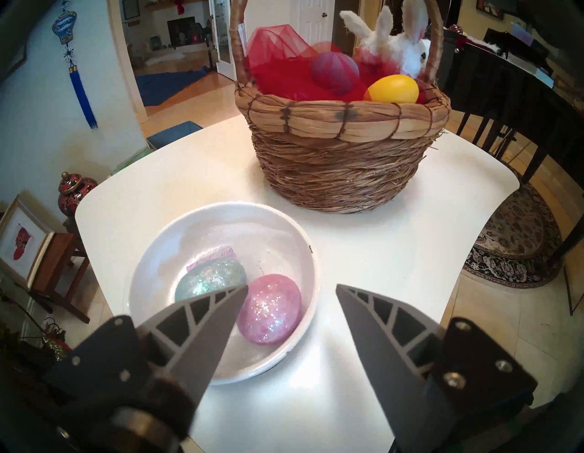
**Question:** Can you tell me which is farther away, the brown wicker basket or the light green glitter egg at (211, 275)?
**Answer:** brown wicker basket

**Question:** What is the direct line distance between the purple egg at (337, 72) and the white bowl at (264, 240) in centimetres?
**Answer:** 17.1

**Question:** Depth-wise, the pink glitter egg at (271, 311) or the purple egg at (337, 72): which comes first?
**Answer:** pink glitter egg

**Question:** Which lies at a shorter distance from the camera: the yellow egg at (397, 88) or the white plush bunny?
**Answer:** yellow egg

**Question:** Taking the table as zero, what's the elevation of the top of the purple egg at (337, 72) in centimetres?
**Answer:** 14.6

